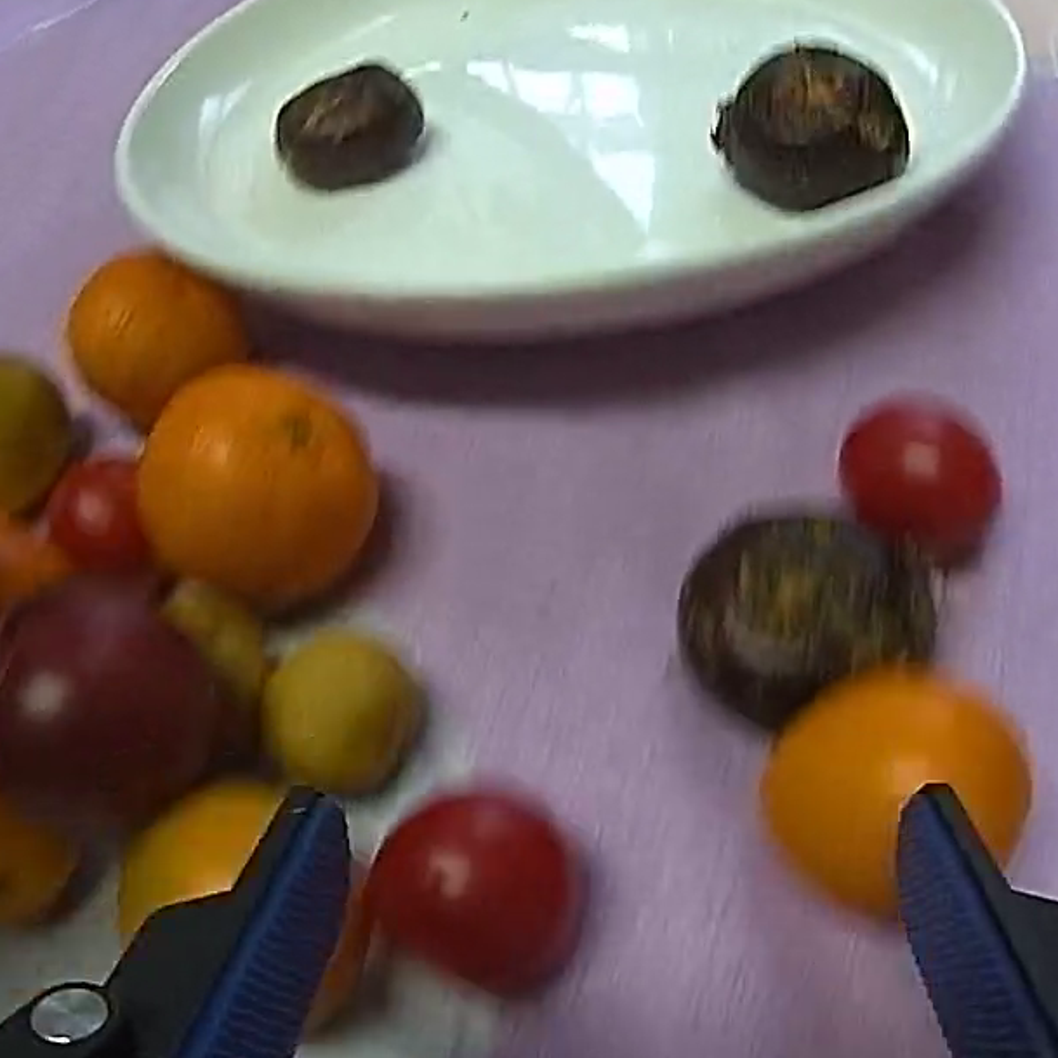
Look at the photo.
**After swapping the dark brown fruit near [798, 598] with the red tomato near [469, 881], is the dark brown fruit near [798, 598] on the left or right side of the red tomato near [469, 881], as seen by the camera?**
Left

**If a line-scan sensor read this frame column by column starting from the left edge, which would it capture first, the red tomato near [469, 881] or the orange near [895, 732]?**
The red tomato

